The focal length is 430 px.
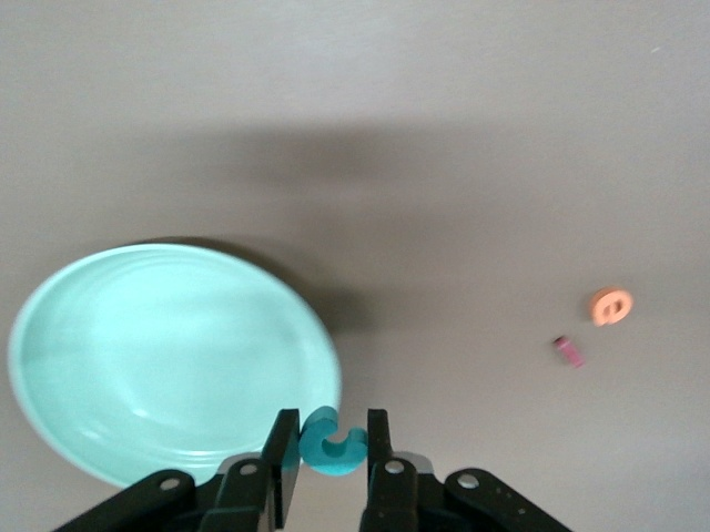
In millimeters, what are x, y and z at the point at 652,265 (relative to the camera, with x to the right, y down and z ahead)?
(199, -4, 287)

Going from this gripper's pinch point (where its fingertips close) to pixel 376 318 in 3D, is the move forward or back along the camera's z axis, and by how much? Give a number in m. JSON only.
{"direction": "forward", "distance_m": 0.125}

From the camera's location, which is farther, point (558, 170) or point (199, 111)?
point (558, 170)

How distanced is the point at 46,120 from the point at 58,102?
0.01 metres

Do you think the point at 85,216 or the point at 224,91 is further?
the point at 85,216

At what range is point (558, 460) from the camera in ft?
1.16

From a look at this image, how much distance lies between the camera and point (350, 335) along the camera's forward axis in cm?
29.3

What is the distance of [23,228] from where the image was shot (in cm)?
25.1

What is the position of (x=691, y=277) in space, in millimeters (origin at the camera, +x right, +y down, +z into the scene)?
(229, 5, 293)

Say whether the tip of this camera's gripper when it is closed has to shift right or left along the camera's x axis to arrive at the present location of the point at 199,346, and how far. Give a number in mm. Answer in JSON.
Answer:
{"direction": "left", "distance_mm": 95}

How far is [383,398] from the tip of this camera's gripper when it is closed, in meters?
0.16

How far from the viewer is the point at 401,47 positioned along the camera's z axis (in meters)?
0.23

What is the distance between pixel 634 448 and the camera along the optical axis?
1.162 feet

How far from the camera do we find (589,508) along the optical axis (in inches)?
14.96

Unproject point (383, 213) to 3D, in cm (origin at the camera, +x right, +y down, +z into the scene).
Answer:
(1.5, -3.5, 26.1)

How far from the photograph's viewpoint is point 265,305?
10.73 inches

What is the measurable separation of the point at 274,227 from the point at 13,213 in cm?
15.0

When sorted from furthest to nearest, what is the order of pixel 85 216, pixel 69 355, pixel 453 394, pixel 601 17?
pixel 453 394, pixel 69 355, pixel 85 216, pixel 601 17

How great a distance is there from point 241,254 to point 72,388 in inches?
5.81

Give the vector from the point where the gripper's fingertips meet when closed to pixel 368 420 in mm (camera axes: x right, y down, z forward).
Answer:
(14, -10, -15)

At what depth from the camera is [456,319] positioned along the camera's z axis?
0.29m

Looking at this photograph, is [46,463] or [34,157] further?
[46,463]

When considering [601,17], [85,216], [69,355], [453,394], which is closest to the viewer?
[601,17]

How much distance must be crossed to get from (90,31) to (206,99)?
0.204ft

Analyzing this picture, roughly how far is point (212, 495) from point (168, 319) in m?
0.19

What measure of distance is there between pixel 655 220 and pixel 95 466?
40.8 centimetres

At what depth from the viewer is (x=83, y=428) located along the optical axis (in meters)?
0.29
